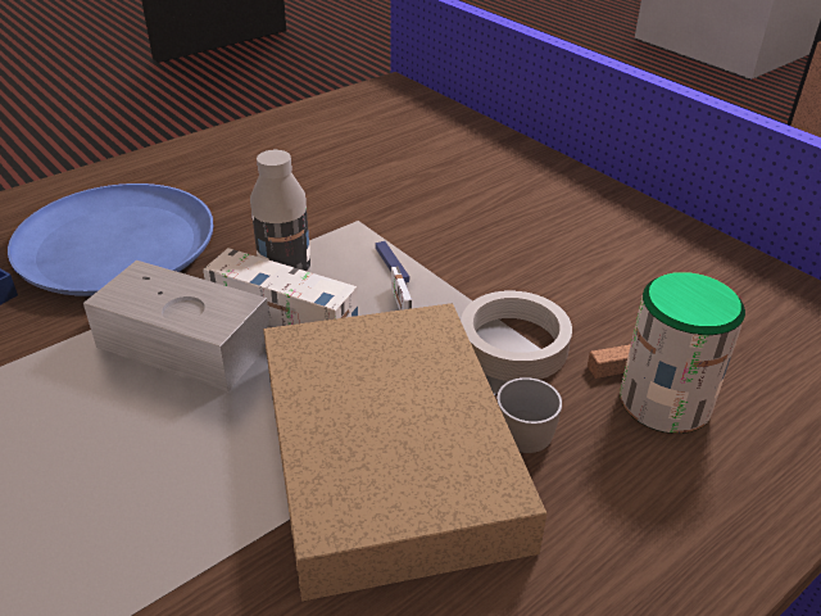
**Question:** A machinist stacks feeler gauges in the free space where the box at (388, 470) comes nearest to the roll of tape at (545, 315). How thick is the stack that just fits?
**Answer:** 6 mm

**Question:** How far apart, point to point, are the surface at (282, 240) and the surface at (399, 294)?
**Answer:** 118 mm

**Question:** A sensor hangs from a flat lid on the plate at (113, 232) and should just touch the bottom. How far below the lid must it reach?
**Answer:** 16 mm

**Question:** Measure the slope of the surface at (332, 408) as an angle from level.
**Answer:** 0°

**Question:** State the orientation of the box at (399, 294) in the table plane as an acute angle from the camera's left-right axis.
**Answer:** 76°

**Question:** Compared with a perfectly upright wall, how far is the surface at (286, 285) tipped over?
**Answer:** 90°

